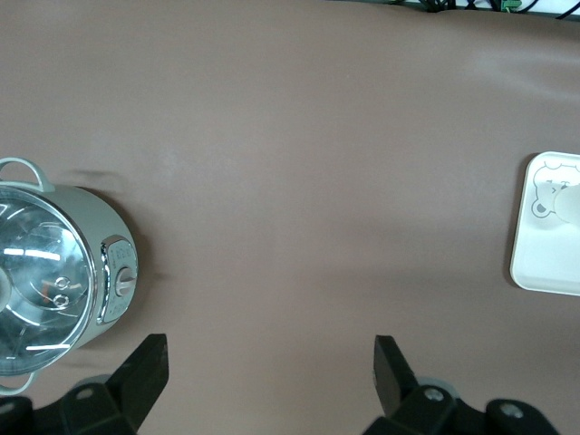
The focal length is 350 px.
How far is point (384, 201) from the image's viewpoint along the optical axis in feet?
1.84

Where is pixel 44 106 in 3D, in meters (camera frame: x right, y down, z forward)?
(-0.394, -0.183, 0.553)

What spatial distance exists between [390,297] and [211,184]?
1.117 ft

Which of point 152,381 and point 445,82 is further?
point 445,82

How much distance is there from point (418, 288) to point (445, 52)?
0.38 m

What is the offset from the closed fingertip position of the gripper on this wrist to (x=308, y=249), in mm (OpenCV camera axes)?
(36, -17, 401)

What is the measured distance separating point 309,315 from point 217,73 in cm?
41.2

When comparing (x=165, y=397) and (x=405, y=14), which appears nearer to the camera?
(x=405, y=14)

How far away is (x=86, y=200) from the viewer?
49.3 centimetres

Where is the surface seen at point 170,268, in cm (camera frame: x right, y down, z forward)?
(-19.7, 7.7, 56.8)

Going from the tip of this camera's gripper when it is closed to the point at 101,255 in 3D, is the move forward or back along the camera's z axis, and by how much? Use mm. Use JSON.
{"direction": "forward", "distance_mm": 284}

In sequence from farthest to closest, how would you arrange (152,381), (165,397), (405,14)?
(165,397) > (405,14) > (152,381)

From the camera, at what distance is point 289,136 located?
1.821 feet

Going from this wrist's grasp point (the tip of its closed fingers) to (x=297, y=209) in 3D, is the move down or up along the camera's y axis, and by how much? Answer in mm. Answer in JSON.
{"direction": "up", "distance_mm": 81}

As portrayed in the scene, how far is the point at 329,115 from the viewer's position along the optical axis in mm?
553

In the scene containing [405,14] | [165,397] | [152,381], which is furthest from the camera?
[165,397]

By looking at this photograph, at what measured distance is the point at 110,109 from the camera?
55.3 centimetres

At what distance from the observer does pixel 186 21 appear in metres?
0.55

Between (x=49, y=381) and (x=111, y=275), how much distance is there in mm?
283

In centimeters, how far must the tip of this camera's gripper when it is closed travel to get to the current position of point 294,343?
43.1

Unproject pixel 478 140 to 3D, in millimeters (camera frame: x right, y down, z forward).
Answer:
(294, -128, 554)

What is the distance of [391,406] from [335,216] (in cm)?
44.4

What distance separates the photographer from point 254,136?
555mm

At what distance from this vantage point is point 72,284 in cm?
51.6

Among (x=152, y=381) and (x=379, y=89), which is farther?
(x=379, y=89)

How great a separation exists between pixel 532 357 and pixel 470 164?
33.4cm

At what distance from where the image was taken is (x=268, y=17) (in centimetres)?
54.5
